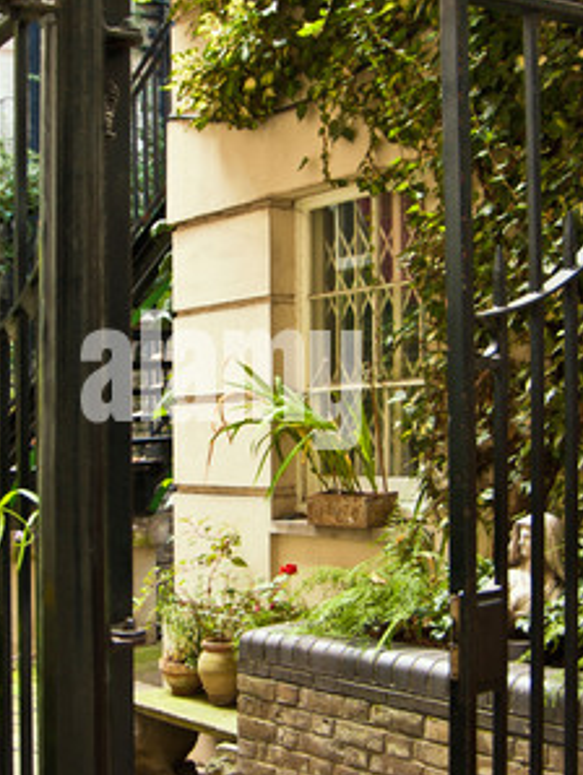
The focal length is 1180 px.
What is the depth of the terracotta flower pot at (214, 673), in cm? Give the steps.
Opposite edges: (217, 639), (217, 706)
Physical size ≈ 34.0 cm
Apparent size = 706 − 639 = 67 px
Distance = focal length × physical size / apparent size = 1180 × 34.0 / 67 = 598.8 cm
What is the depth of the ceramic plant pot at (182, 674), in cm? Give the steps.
Opposite edges: (161, 677), (199, 677)
Physical size ≈ 19.8 cm
Apparent size = 199 − 161 = 38 px
Distance = focal length × physical size / apparent size = 1180 × 19.8 / 38 = 614.8 cm
